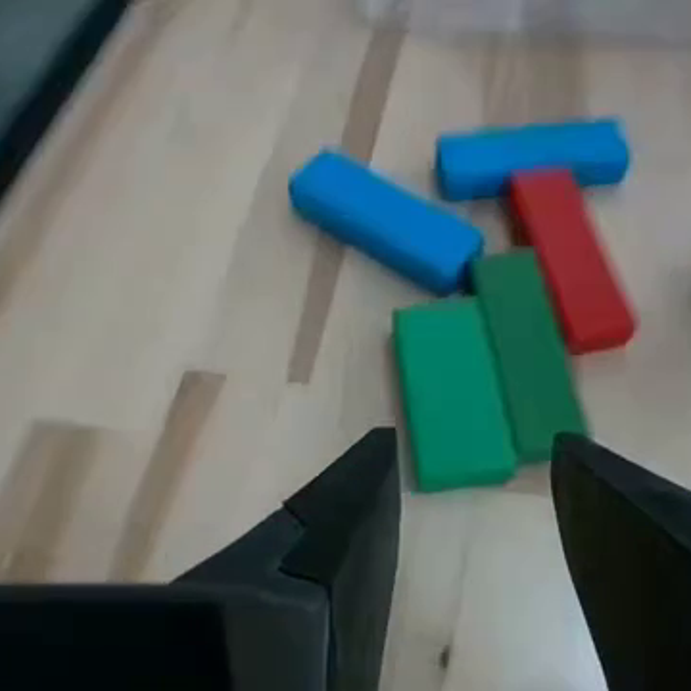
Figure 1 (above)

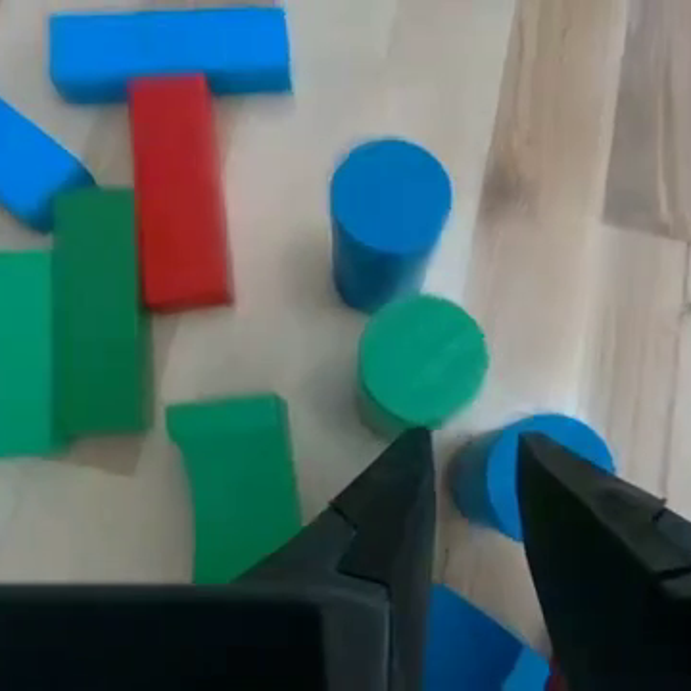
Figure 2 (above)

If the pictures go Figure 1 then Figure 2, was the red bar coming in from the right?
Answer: yes
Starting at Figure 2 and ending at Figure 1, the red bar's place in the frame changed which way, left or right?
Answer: right
